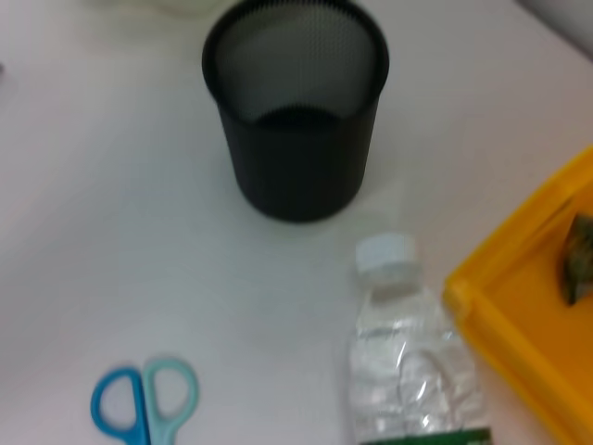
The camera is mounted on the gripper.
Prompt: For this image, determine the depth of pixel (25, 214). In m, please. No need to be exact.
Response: 0.32 meters

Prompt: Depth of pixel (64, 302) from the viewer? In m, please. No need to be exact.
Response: 0.30 meters

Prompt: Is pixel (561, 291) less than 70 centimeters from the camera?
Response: yes

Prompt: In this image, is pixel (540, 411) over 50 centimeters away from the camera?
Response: no

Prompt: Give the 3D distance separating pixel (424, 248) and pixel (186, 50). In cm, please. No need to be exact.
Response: 20 centimeters

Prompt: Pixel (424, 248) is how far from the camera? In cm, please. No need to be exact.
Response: 31 centimeters

